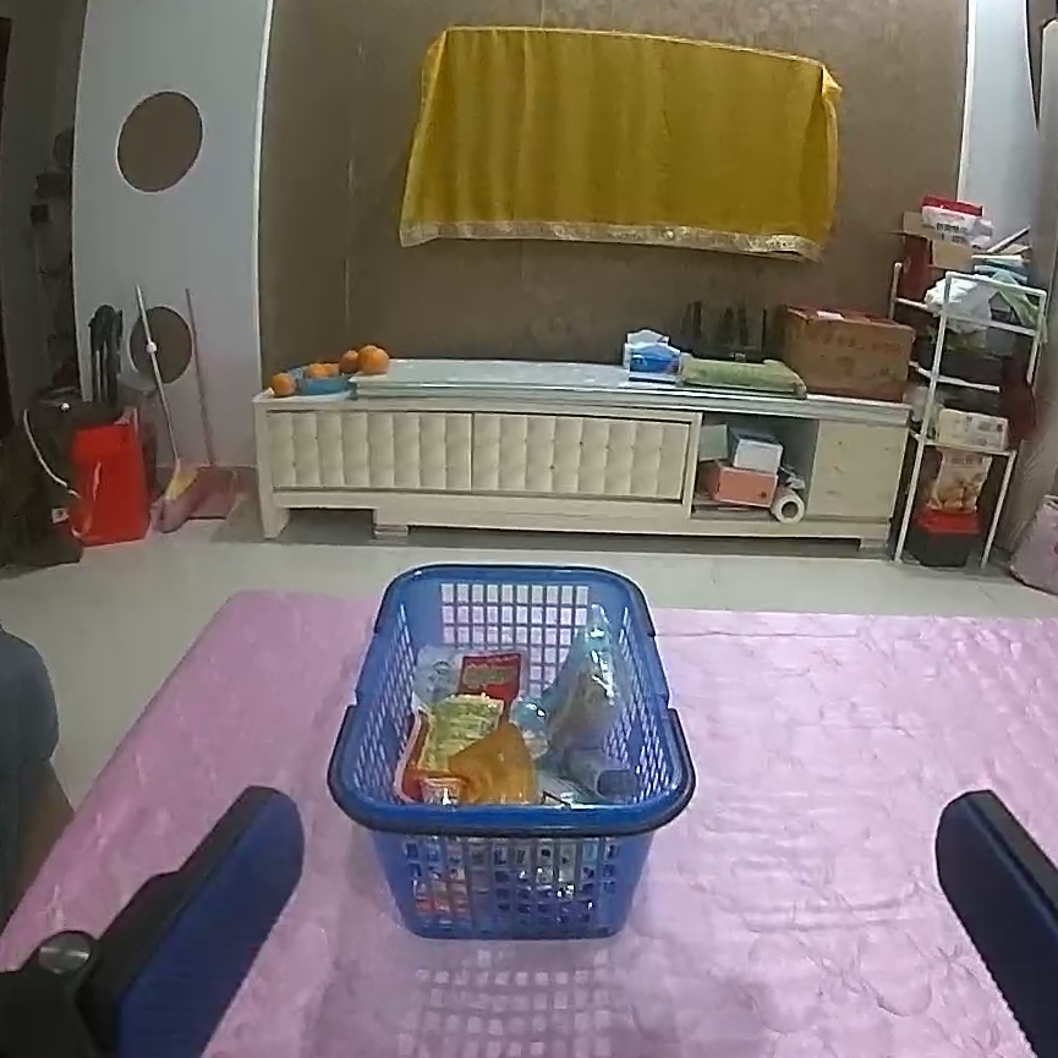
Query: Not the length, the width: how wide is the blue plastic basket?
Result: About 17.9cm.
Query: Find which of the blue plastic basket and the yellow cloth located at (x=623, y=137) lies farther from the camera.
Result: The yellow cloth.
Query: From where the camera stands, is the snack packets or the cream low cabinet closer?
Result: The snack packets.
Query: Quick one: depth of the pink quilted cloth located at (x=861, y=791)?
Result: About 50.8cm.
